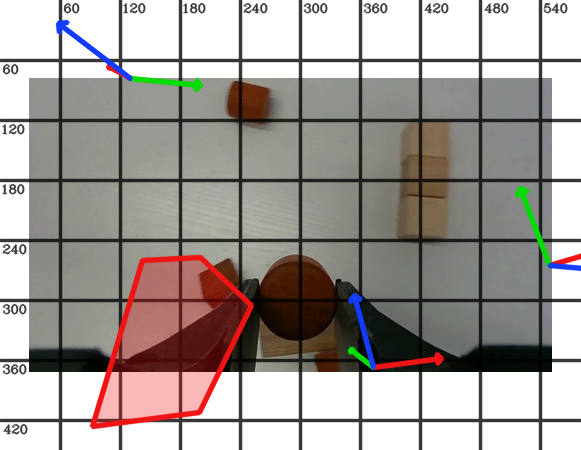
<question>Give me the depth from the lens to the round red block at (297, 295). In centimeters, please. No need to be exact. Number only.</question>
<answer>13</answer>
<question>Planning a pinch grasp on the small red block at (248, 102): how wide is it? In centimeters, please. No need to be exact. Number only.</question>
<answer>3</answer>
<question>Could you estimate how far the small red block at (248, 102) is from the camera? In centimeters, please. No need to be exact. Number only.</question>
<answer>29</answer>
